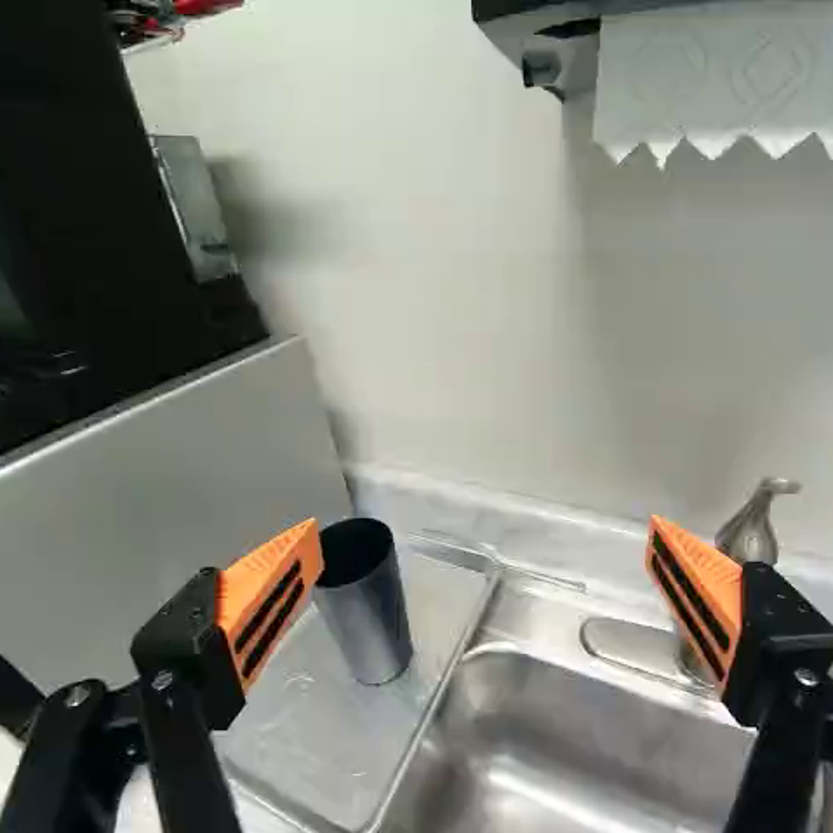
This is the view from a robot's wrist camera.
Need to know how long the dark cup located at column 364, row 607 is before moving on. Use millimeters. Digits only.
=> 183
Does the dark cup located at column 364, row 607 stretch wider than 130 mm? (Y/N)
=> N.
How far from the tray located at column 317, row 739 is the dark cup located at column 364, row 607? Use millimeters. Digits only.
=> 157
